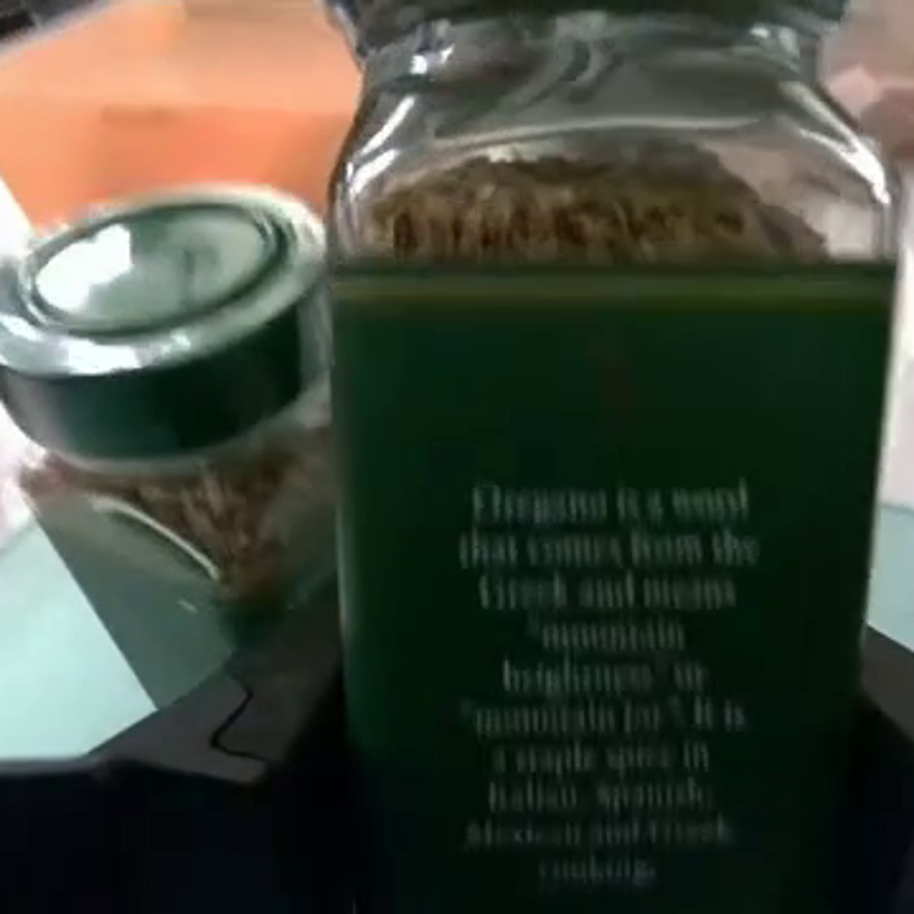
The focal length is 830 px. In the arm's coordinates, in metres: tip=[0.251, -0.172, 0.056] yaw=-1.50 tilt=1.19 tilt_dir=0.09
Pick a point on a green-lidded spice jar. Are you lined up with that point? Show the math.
Green-lidded spice jar: pixel (613, 229)
Spot straight below the gripper: (556, 608)
Offset right in the picture ≈ 0.002 m
Offset up in the picture ≈ -0.013 m, ignoring height (the point only appears above the landing spot because of the viewpoint)
Picture right, in the arm's axes = (cos(yaw), sin(yaw)) = (cos(-1.50), sin(-1.50)) = (0.071, -0.997)
Picture up, in the arm's axes = (-sin(yaw), cos(yaw)) = (0.997, 0.071)
Move = offset right · picture right + offset up · picture up = 0.002 · (0.071, -0.997) + (-0.013) · (0.997, 0.071) = (-0.013, -0.003) m
New position = tip + move = (0.251, -0.172) + (-0.013, -0.003) = (0.238, -0.175) m
Distance to move = √((-0.013)² + (-0.003)²) = 0.013 m
Lined up (within 0.02 m)? 0.013 < 0.02, so yes
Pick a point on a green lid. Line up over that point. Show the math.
Green lid: pixel (145, 328)
Spot straight below the gripper: (556, 608)
Offset right in the picture ≈ -0.047 m
Offset up in the picture ≈ 0.013 m
Picture right, in the arm's axes = (cos(yaw), sin(yaw)) = (cos(-1.50), sin(-1.50)) = (0.071, -0.997)
Picture up, in the arm's axes = (-sin(yaw), cos(yaw)) = (0.997, 0.071)
Move = offset right · picture right + offset up · picture up = -0.047 · (0.071, -0.997) + 0.013 · (0.997, 0.071) = (0.010, 0.048) m
New position = tip + move = (0.251, -0.172) + (0.010, 0.048) = (0.261, -0.124) m
Distance to move = √(0.010² + 0.048²) = 0.049 m
Lined up to begin with (within 0.02 m)? 0.049 ≥ 0.02, so no
